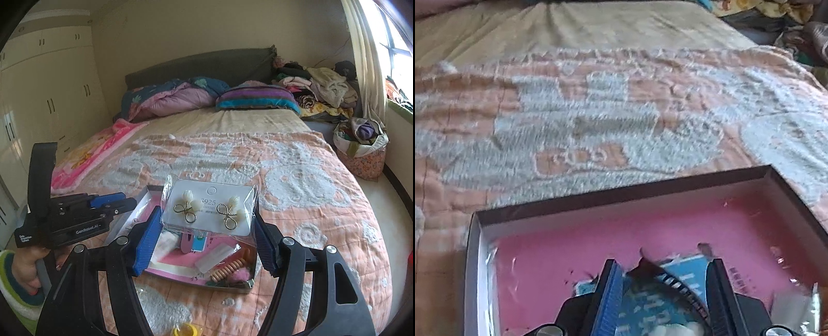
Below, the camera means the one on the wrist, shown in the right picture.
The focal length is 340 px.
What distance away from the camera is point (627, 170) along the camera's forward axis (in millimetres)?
387

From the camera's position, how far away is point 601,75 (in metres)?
0.58

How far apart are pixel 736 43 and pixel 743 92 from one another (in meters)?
0.28

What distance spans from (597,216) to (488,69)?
1.297ft

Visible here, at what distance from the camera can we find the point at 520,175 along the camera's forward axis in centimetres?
37.3

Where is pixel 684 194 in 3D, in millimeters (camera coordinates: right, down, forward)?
(61, 26, 329)

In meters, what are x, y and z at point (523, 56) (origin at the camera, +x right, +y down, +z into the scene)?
(-0.188, -0.208, 0.603)

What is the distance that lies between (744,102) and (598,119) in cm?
25.4

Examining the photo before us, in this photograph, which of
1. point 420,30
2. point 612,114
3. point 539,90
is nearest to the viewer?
point 612,114

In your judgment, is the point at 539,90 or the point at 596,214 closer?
the point at 596,214

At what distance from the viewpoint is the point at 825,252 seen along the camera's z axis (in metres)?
0.27

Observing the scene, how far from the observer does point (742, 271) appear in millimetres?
276

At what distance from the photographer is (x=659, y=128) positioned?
17.87 inches

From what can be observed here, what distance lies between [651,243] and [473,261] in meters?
0.16

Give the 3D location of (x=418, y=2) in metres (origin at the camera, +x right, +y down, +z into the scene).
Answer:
(-0.688, -0.550, 0.900)

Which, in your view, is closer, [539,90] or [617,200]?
[617,200]

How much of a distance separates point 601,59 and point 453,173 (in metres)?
0.36

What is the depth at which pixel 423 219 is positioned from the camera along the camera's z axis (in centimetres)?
31.4

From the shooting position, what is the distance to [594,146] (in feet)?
1.38

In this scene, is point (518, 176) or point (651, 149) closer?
point (518, 176)

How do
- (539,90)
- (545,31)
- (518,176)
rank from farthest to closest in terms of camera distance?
1. (545,31)
2. (539,90)
3. (518,176)

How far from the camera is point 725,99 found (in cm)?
53.5

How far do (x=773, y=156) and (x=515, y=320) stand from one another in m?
0.36
